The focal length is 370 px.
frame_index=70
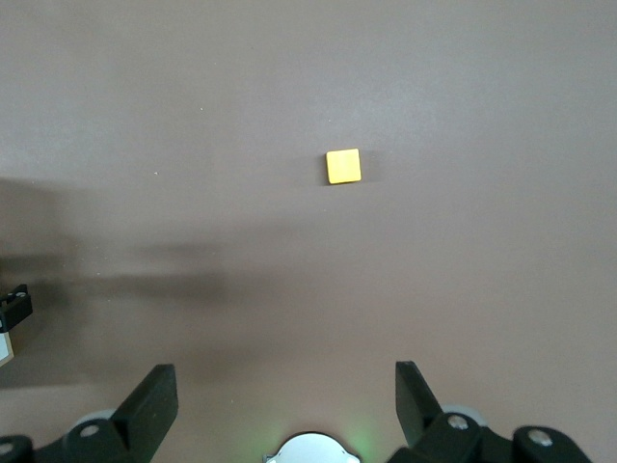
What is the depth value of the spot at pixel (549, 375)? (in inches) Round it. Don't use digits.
Twenty-eight inches.
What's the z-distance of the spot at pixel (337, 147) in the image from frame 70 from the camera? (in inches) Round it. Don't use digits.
Twenty-five inches.
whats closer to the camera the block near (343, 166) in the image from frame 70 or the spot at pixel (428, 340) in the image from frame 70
The block near (343, 166) in the image from frame 70.
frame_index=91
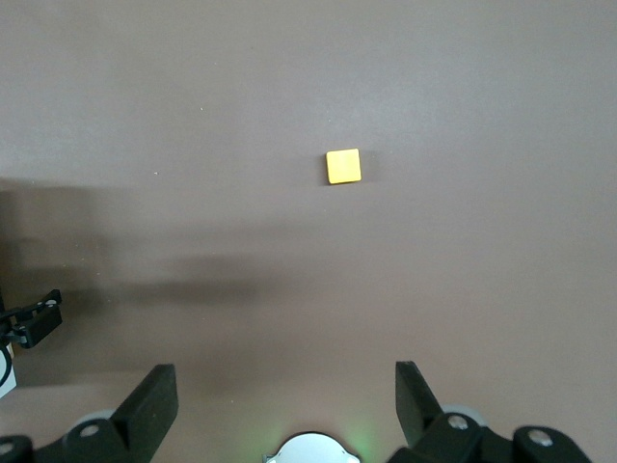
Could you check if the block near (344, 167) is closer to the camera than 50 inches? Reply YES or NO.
YES.
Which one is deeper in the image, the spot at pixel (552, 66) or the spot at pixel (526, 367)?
The spot at pixel (526, 367).
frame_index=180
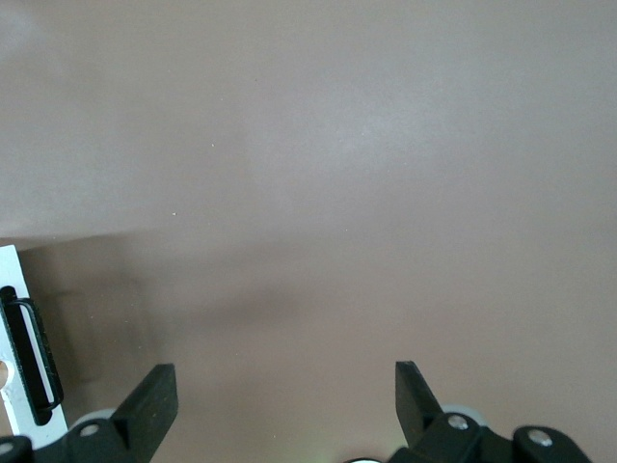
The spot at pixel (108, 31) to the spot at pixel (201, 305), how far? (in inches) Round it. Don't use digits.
Nineteen inches.
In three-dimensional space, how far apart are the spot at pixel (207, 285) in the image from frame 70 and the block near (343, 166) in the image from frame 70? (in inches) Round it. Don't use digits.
Thirteen inches.
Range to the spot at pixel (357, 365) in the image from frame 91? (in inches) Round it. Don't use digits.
Twenty-eight inches.
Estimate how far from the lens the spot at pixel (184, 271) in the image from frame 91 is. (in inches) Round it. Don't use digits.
Twenty-seven inches.
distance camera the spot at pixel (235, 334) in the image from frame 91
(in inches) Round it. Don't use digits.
Twenty-eight inches.
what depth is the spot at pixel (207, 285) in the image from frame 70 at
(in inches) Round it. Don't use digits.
Twenty-seven inches.
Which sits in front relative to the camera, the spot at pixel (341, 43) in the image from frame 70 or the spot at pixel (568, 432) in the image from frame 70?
The spot at pixel (341, 43) in the image from frame 70.
